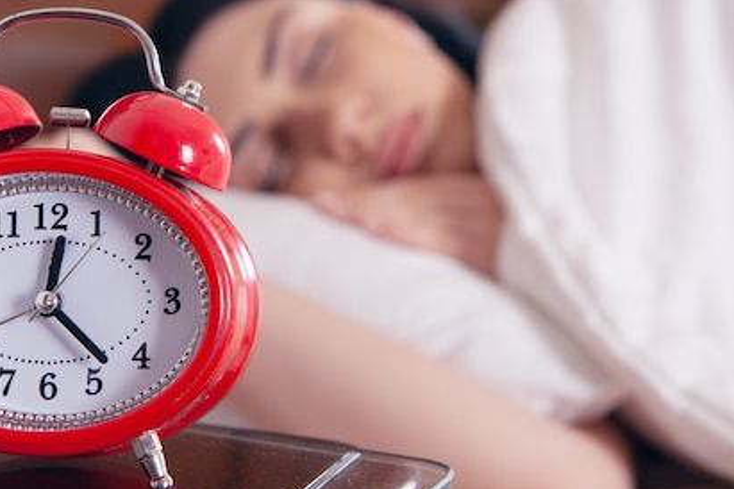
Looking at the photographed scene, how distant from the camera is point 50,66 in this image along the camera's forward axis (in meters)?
1.19

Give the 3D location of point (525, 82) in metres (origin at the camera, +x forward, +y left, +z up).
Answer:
(1.10, -0.16, 0.16)

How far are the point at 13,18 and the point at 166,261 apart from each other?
0.42 ft

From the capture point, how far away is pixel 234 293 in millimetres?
460

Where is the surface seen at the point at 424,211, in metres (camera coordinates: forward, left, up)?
(1.07, -0.06, 0.03)

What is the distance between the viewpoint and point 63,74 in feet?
4.00

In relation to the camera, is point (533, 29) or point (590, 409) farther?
point (533, 29)

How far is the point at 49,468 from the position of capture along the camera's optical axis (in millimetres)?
484

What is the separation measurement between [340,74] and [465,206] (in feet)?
0.67

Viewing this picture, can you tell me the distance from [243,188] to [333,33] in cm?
20

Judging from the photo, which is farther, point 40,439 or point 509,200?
point 509,200

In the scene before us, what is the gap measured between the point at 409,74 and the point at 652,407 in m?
0.49

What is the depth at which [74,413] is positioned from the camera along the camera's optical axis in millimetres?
465

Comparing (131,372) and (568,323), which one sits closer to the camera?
(131,372)

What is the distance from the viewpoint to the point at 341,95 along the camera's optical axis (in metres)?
1.15

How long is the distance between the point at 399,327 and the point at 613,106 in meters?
0.31

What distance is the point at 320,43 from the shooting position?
1.20m

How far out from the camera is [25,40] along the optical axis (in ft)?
3.78

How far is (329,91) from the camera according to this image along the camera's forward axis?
3.80 feet

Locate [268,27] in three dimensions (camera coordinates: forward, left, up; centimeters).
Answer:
(119, 11, 24)

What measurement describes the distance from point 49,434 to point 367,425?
0.37 m

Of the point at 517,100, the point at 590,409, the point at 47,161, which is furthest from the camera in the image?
the point at 517,100

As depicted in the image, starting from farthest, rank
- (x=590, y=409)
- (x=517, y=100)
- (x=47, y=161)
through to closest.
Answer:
1. (x=517, y=100)
2. (x=590, y=409)
3. (x=47, y=161)
